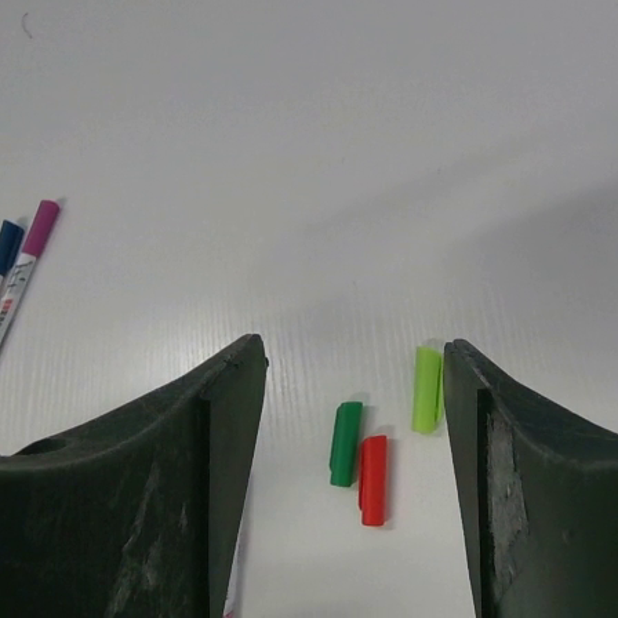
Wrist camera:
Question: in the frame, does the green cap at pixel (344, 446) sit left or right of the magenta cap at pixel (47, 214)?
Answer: right

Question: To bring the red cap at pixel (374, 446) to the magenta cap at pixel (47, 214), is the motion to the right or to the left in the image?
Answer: left

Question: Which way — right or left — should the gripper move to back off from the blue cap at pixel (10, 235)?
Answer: right

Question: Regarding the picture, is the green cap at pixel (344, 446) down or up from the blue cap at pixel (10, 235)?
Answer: down

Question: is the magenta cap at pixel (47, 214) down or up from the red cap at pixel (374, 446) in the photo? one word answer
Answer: up

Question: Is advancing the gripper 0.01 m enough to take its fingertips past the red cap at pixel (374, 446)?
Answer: no

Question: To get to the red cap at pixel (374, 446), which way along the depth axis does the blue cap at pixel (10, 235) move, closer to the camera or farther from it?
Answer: closer

